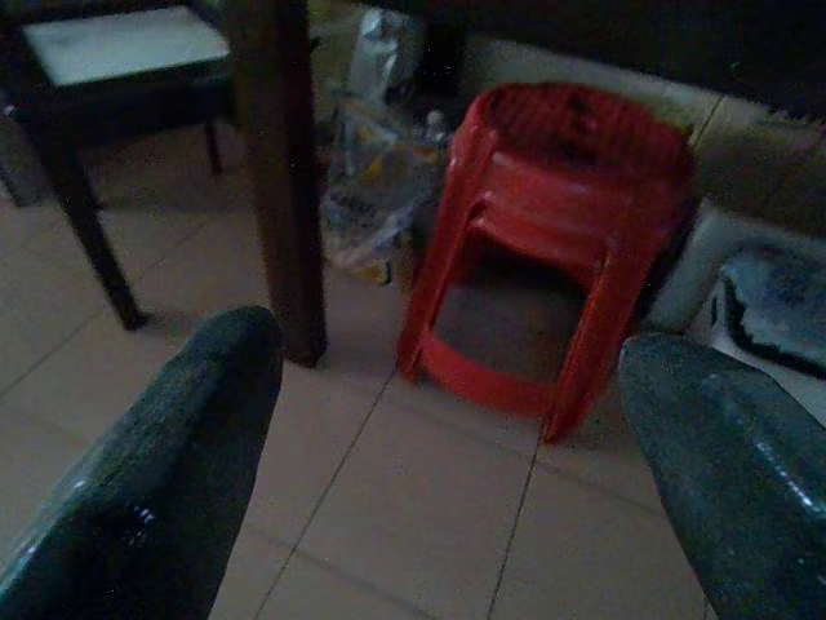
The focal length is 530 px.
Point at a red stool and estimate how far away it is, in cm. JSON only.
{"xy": [565, 177], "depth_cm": 59.1}
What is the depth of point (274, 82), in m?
0.546
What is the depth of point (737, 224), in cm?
89.0
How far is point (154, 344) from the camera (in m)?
0.952
